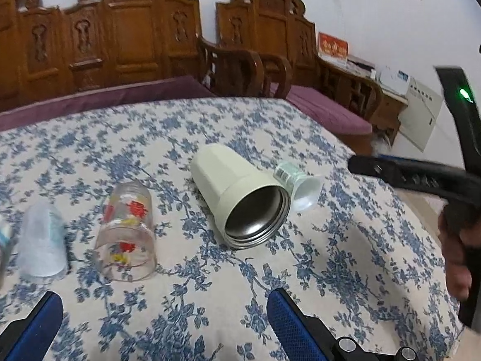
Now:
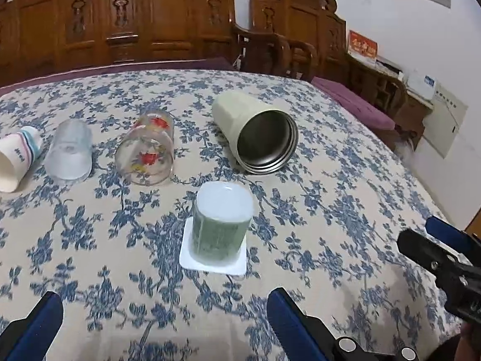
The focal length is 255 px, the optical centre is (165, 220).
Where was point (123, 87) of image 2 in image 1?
[90, 133]
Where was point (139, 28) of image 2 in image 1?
[103, 51]
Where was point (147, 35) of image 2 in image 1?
[112, 59]
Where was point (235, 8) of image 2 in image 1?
[201, 20]
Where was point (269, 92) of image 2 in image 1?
[247, 123]
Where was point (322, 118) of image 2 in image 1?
[305, 149]
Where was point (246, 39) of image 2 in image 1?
[214, 55]
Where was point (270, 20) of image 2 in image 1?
[238, 30]
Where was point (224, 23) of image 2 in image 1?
[191, 38]
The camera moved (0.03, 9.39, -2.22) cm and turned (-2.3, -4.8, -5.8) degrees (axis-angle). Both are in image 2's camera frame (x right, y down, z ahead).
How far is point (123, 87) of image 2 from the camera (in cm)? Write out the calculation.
Same point in image 1: (90, 133)
Lens distortion: too large to triangulate
Depth by eye ≈ 54.0 cm
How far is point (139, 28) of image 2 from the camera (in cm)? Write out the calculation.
Same point in image 1: (103, 51)
Lens distortion: too large to triangulate
Depth by eye ≈ 102.6 cm
